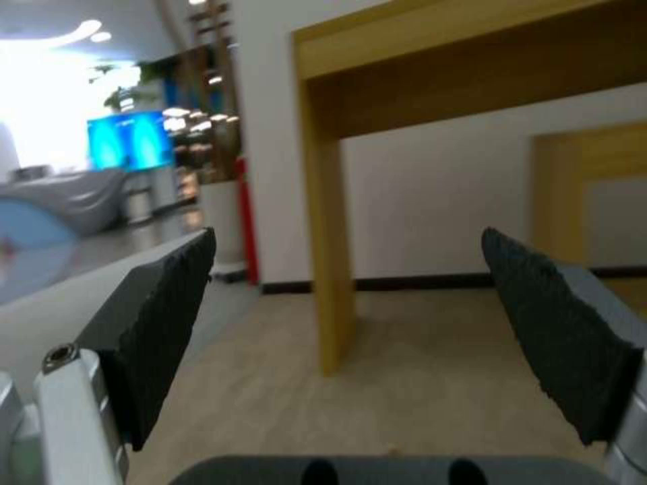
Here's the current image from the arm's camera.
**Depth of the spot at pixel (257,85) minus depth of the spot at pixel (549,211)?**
About 63.6 cm.

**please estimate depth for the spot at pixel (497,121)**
About 126.6 cm.

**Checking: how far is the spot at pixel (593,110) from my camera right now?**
About 116.7 cm.

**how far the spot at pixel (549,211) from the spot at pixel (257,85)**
About 123.1 cm.

